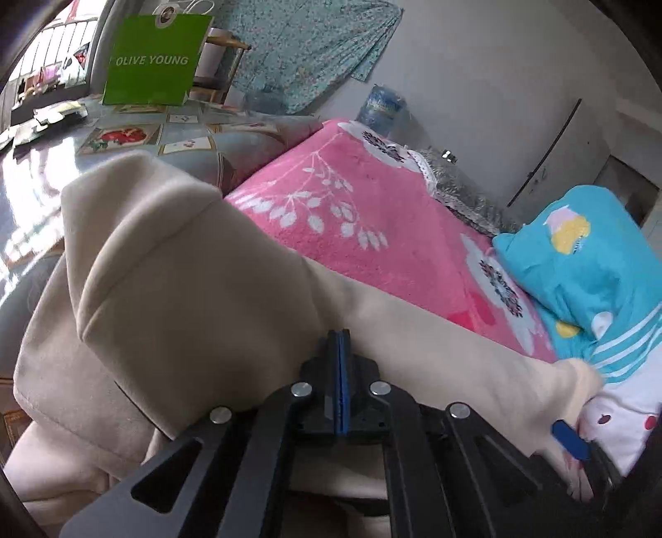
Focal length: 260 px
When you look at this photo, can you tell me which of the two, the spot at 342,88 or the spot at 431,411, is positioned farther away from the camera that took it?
spot at 342,88
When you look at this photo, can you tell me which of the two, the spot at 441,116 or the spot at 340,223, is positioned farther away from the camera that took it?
spot at 441,116
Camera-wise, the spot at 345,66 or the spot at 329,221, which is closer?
spot at 329,221
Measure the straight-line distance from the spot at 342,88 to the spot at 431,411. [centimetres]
172.0
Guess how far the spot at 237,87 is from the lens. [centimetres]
128.2
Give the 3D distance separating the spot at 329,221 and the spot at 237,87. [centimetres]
177.4
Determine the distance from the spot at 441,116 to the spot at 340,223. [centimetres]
164.6
